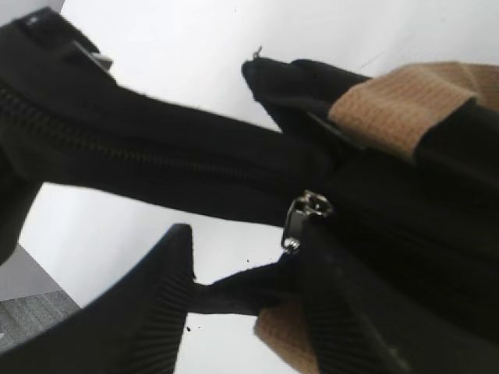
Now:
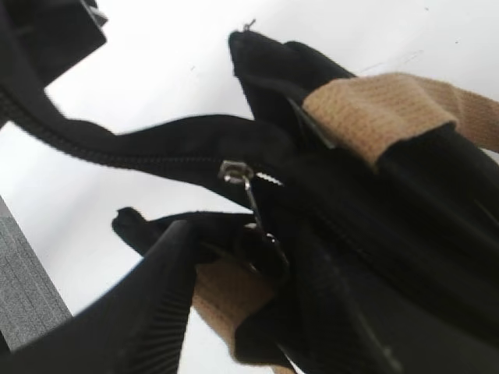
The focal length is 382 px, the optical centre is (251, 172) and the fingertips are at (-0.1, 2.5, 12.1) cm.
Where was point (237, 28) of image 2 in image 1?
[247, 58]
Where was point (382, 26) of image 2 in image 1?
[372, 22]
